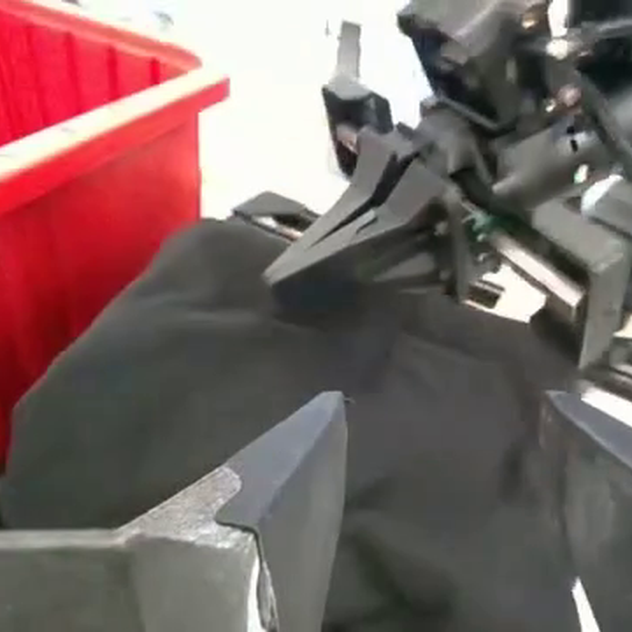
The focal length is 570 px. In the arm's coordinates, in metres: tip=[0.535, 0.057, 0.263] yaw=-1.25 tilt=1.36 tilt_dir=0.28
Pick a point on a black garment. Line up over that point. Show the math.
Black garment: at (480, 562)
Going straight down, the gripper lands: below the image
Offset right in the image: about 0.053 m
Offset up in the image: about 0.068 m
Image right, in the arm's axes = (cos(yaw), sin(yaw)) = (cos(-1.25), sin(-1.25)) = (0.315, -0.949)
Image up, in the arm's axes = (-sin(yaw), cos(yaw)) = (0.949, 0.315)
Move = offset right * image right + offset up * image up = 0.053 * (0.315, -0.949) + 0.068 * (0.949, 0.315) = (0.081, -0.029) m
New position = tip + move = (0.535, 0.057) + (0.081, -0.029) = (0.616, 0.028) m
Distance to move = sqrt(0.081^2 + (-0.029)^2) = 0.086 m
Lined up already (within 0.02 m)? 0.086 >= 0.02, so no
